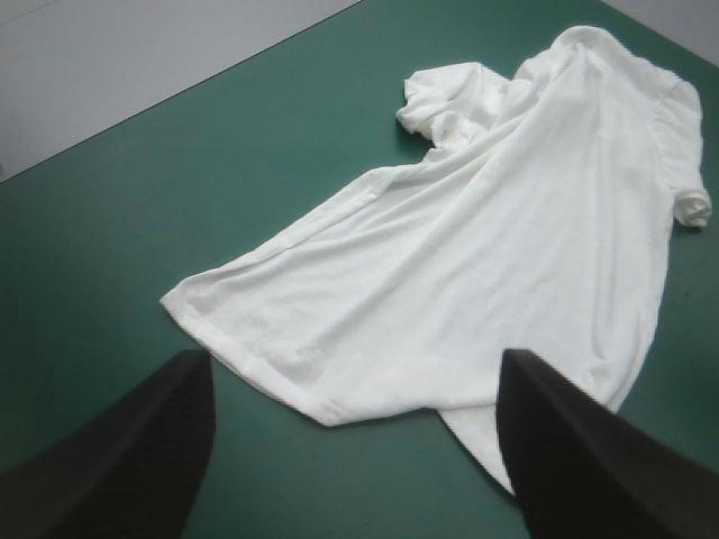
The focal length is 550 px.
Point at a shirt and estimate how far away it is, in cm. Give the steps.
Pixel: (494, 258)
Opposite edges: (399, 165), (617, 409)
Size in the image = √((617 - 399)² + (409 - 165)²) = 327 px
Actual size ≈ 31.7 cm
Depth = focal length · actual size / size in the image = 550 · 31.7 / 327 = 53.3 cm
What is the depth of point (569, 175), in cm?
61.9
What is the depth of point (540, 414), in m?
0.096
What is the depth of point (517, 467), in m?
0.108
